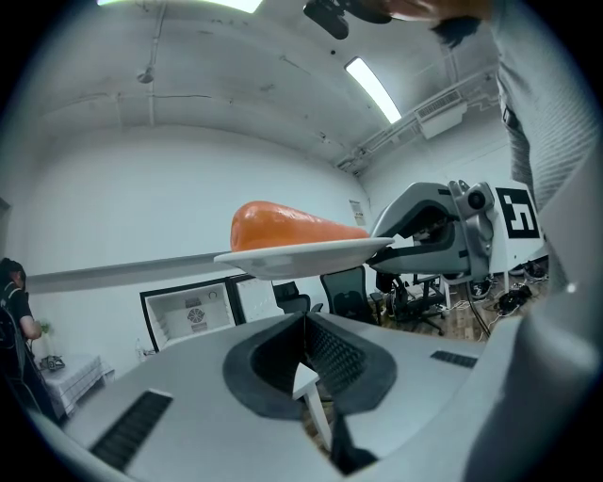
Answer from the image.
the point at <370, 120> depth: 1.85 metres.
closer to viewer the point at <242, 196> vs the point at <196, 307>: The point at <196, 307>.
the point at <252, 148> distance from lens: 1.58 metres.
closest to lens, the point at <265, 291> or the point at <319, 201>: The point at <265, 291>.
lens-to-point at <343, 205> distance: 2.37 metres.
